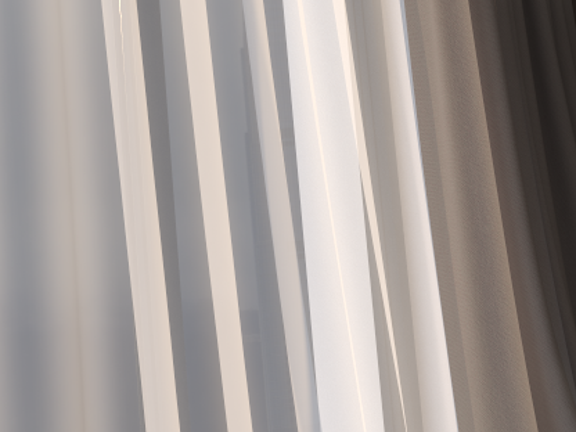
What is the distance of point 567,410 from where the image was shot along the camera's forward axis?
111 inches

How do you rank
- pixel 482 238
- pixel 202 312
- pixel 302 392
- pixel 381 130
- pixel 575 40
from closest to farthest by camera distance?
pixel 202 312
pixel 302 392
pixel 381 130
pixel 482 238
pixel 575 40

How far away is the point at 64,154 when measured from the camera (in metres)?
1.83

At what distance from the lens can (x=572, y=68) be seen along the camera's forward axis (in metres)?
3.47

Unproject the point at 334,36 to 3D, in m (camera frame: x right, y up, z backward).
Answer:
(0.09, 0.37, -2.52)

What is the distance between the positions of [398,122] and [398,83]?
10 centimetres

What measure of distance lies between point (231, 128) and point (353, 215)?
1.28 ft

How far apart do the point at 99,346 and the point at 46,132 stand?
32 cm

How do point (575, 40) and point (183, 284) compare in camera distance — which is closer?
point (183, 284)

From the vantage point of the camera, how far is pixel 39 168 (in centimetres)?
180

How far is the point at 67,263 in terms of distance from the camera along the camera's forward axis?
71.1 inches

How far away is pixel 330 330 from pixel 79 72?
72cm

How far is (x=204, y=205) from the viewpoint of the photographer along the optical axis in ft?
6.70

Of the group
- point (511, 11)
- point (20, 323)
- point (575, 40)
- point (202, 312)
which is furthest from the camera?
point (575, 40)

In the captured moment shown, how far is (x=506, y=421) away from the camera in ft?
9.15

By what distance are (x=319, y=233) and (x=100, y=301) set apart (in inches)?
23.0

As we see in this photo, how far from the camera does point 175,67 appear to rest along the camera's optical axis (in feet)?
6.75

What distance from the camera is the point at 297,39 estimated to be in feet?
7.82

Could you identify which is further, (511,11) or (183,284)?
(511,11)

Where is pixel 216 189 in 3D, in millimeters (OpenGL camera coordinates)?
(-111, 44, -2056)

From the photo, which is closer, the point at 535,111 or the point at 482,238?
the point at 482,238

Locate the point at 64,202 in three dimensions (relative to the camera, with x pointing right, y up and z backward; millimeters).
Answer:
(-301, 20, -1815)

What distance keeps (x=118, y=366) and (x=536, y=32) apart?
1.86m
